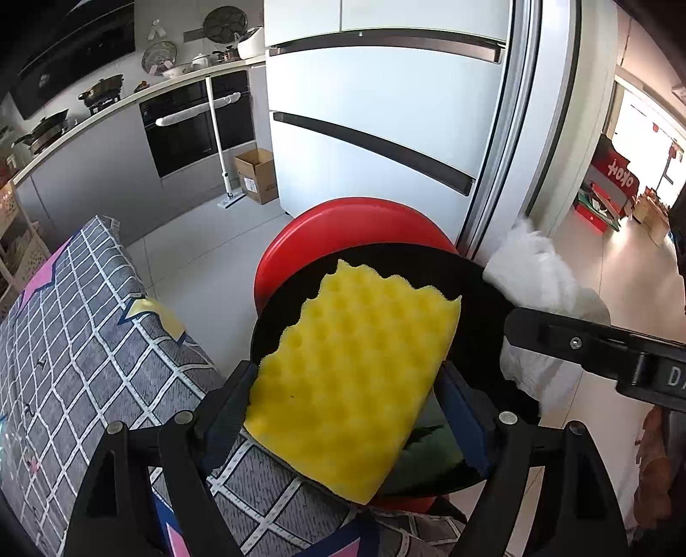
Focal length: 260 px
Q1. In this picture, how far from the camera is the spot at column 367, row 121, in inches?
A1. 21.7

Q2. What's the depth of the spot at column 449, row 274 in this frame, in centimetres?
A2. 23.4

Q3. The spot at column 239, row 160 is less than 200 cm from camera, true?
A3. Yes.

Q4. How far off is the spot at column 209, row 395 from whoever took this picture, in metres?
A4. 0.082

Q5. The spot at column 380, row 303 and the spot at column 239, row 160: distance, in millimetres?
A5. 1395

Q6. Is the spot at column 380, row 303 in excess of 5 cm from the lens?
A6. Yes.

